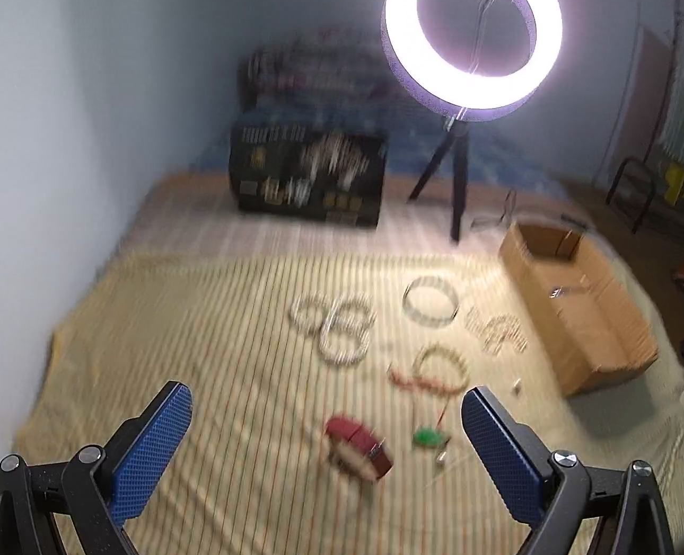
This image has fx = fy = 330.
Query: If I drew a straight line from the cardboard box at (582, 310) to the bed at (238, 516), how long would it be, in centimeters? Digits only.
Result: 52.2
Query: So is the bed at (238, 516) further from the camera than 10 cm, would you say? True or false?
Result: True.
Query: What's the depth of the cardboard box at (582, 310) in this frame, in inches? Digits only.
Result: 15.9
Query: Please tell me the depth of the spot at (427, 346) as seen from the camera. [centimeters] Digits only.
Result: 35.4
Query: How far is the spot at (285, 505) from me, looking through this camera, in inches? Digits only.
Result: 8.9
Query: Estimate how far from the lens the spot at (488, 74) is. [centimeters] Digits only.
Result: 35.7
